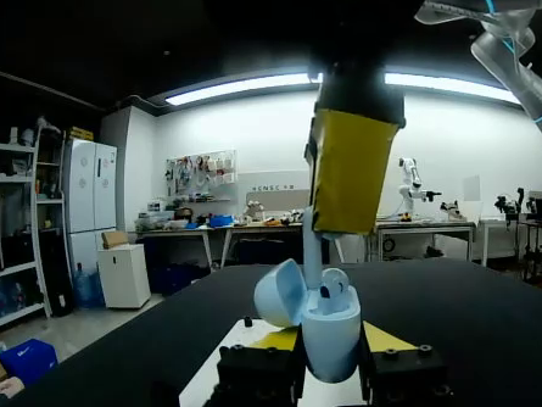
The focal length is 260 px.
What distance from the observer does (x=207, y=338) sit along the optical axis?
0.286 m

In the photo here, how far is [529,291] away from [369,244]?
225.1cm

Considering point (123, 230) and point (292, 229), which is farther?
point (123, 230)

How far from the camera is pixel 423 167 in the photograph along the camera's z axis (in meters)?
2.752

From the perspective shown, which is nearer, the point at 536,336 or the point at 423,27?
the point at 536,336

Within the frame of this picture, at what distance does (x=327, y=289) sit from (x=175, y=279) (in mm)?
2943

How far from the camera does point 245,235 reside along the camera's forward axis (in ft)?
9.537

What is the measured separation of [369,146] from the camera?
0.072 m

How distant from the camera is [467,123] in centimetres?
262.2

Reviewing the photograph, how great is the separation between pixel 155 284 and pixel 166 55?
3115 millimetres

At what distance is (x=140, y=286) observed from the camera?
7.774ft

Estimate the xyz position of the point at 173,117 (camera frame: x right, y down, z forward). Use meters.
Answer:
(-1.594, -1.344, 3.715)

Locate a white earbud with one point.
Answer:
[311,246]

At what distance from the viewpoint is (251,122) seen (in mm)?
3365

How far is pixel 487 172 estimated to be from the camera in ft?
8.196

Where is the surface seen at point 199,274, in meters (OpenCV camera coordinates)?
(-0.869, 0.796, 2.856)

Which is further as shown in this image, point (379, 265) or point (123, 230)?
point (123, 230)

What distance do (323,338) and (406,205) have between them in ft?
9.249

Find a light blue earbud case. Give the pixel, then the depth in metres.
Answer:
[327, 329], 0.088 metres
